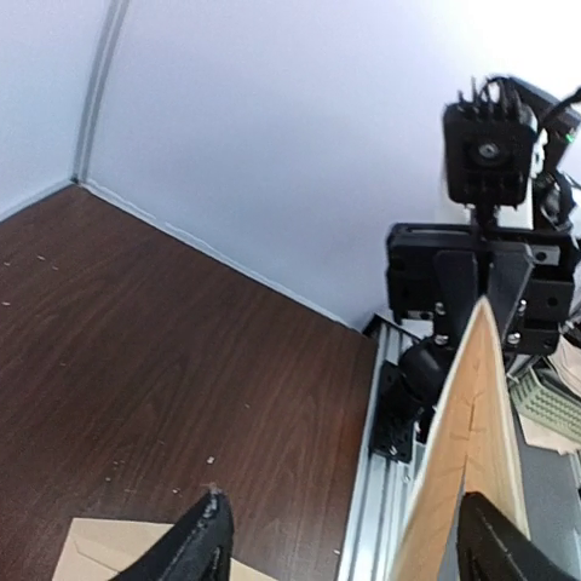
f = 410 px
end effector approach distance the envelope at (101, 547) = 11 centimeters
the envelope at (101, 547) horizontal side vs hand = Left
